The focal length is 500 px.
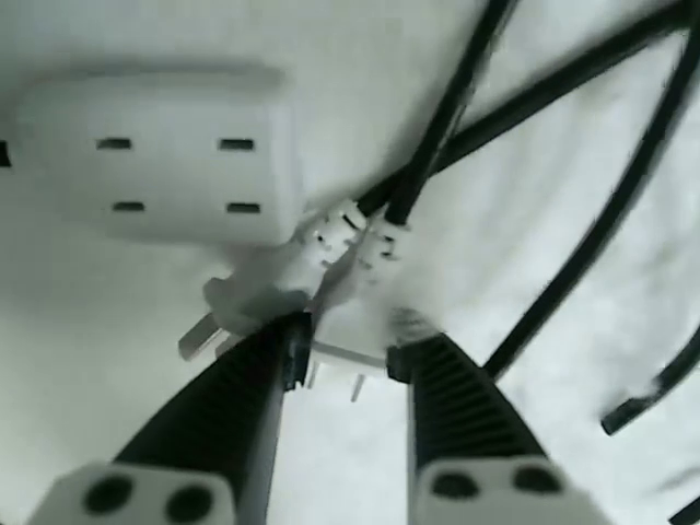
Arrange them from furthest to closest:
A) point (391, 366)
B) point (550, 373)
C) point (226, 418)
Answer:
point (550, 373) → point (391, 366) → point (226, 418)

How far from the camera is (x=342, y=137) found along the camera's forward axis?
0.342 ft

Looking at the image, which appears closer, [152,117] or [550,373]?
[152,117]

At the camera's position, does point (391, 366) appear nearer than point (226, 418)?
No

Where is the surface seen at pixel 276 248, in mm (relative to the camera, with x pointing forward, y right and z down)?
(117, -16, -2)

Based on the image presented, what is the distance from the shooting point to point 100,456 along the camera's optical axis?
0.516 feet

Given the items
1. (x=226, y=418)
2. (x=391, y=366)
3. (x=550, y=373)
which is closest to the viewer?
(x=226, y=418)

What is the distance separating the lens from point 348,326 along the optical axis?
12.2cm

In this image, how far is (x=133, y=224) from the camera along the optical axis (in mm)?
107

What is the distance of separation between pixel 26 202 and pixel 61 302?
0.028 metres

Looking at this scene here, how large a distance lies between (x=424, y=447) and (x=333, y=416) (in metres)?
0.065

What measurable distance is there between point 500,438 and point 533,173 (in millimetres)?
55

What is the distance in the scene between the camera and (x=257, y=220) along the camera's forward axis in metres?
0.105

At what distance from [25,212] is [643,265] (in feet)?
0.475

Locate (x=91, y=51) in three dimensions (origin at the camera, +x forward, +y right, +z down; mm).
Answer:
(97, -49, -40)

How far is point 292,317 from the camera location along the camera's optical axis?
12.2 cm

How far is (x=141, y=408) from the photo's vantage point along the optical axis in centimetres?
14.6

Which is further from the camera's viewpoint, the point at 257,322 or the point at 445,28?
the point at 257,322

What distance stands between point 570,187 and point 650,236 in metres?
0.024

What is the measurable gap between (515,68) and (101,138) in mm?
81

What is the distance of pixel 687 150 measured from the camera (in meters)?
0.104

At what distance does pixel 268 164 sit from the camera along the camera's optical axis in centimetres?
9.7

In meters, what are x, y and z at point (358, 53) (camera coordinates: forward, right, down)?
(0.096, 0.003, -0.039)
